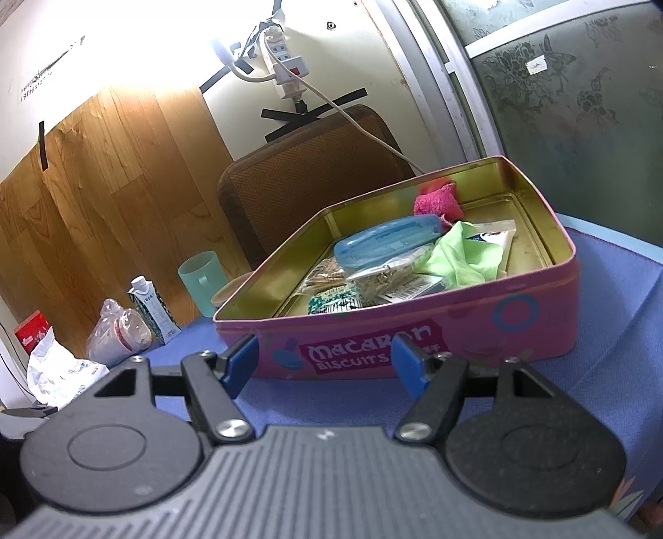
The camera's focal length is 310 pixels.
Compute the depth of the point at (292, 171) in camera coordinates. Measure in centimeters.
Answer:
57.1 cm.
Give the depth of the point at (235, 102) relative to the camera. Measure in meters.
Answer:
0.544 m.
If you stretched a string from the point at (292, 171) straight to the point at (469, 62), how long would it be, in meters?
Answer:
0.390 m.
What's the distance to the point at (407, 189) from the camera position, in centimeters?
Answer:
45.1 cm.
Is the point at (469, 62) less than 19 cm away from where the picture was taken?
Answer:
Nope.
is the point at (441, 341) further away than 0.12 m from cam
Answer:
Yep.
